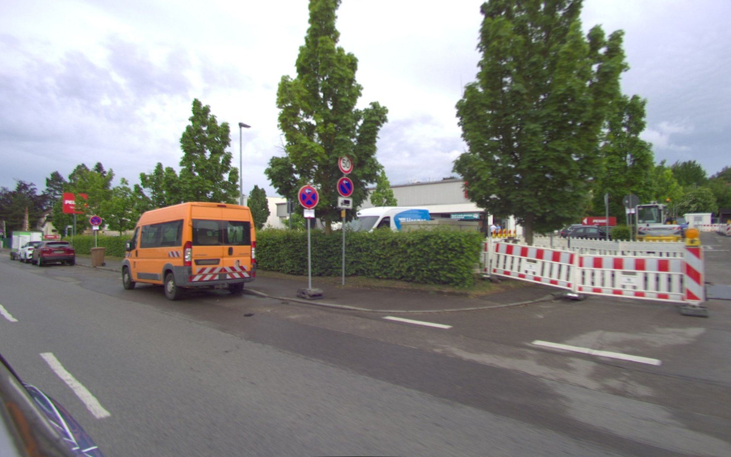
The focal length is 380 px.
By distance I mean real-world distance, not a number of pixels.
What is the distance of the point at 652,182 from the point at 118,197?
3650 centimetres

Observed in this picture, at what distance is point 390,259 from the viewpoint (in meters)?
11.3

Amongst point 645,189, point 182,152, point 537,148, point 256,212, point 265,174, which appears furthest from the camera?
point 256,212

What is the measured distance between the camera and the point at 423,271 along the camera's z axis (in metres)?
10.4

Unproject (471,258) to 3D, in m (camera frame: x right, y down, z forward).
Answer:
(2.87, 0.78, 9.76)

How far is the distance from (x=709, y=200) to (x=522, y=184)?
7609cm

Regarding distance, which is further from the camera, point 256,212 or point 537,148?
point 256,212

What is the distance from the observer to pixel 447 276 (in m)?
9.94

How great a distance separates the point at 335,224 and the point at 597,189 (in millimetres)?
8229

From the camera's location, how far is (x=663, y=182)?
1219 inches

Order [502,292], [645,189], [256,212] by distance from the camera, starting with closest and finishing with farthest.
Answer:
[502,292]
[645,189]
[256,212]

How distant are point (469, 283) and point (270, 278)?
25.7 ft

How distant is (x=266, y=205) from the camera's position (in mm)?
71126

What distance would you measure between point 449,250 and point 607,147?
4.80 m

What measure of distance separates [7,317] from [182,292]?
130 inches

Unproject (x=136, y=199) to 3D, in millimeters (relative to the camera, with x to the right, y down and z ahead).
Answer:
(-17442, -2119, 29666)

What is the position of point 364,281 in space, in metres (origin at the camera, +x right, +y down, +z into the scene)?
(0.14, 1.66, 11.87)

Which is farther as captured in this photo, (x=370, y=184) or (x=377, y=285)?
(x=370, y=184)

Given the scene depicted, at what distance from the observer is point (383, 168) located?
500 inches

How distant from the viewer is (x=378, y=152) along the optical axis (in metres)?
13.0

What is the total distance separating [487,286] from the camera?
1002 cm

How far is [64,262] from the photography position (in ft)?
78.1
